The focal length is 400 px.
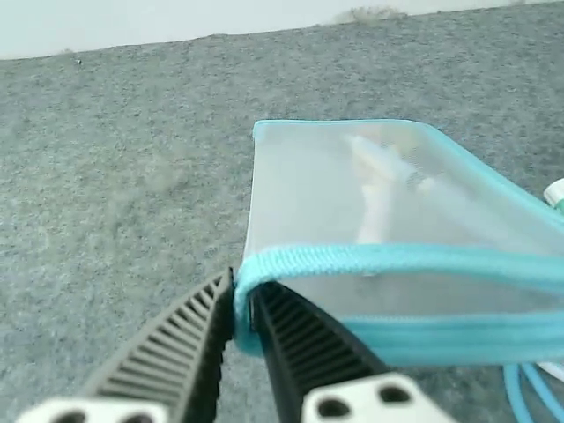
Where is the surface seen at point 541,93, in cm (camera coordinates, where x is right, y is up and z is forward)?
(17.5, 8.0, 26.8)

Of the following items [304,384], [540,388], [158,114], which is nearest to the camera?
[304,384]

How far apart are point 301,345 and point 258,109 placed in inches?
9.23

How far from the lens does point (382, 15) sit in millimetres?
354

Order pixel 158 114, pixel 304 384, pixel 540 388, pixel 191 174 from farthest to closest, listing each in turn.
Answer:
pixel 158 114 → pixel 191 174 → pixel 540 388 → pixel 304 384

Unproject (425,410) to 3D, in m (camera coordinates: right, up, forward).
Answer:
(0.025, -0.035, 0.070)

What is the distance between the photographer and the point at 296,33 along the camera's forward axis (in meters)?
0.36

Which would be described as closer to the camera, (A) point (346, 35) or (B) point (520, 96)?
(B) point (520, 96)

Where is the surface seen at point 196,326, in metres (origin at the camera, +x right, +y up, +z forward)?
(-0.021, -0.028, 0.098)

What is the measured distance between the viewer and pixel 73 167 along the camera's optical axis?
28.6 cm

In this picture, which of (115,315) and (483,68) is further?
(483,68)

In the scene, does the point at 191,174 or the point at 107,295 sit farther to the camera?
the point at 191,174

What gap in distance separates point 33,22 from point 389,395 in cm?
44.2

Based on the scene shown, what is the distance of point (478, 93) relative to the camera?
27.7 centimetres

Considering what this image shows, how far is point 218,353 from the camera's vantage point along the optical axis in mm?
101

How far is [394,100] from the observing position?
286 millimetres

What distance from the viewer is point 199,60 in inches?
13.69

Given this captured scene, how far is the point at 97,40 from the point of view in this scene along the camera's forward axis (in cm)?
38.0

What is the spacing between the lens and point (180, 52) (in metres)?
0.36

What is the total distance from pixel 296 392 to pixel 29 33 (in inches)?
17.19

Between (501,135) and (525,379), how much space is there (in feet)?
0.50

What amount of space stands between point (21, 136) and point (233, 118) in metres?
0.17

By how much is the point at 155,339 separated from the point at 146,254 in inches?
5.95
